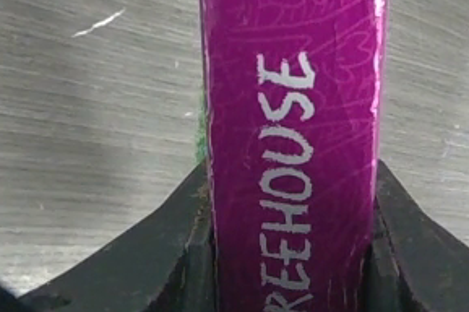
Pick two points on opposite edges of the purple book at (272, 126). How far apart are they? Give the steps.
Physical size ~ 2.2 cm
Endpoints: (208, 126), (377, 126)
Size in pixels = 377 - 208 = 169 px
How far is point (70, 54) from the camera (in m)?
0.293
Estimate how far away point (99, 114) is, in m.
0.304
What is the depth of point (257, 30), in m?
0.084
